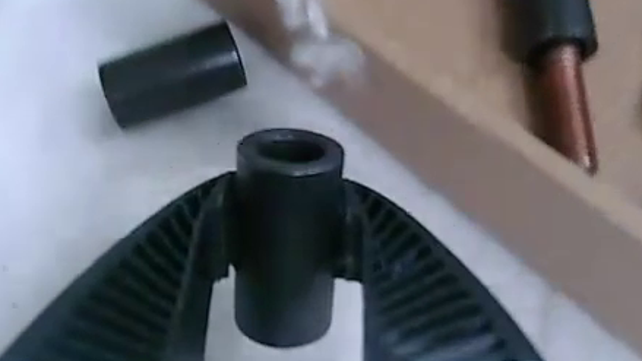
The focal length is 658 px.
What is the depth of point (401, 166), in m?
0.16
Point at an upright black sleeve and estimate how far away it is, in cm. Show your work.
Pixel: (287, 237)
Edge pixels: (290, 128), (290, 347)
Apparent size = 347 - 128 = 219 px
True size ~ 3.9 cm
Distance from the camera = focal length * true size / apparent size = 658 * 3.9 / 219 = 11.7 cm
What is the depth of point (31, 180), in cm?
16.1
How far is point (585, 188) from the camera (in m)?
0.12
